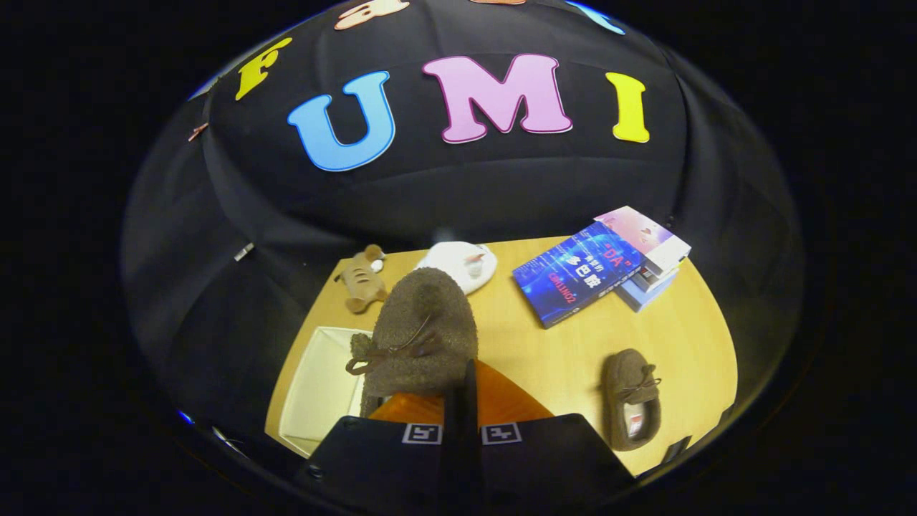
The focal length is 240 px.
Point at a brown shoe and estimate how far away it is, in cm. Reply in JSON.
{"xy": [632, 391], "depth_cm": 23.9}
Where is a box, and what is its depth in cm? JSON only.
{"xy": [574, 273], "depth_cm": 46.0}
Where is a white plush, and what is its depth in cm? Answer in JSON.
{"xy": [447, 256], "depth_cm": 49.8}
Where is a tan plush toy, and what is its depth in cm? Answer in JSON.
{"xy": [364, 284], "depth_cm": 57.4}
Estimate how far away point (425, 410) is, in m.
0.083
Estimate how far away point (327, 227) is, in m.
0.757
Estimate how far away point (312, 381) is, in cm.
29.4
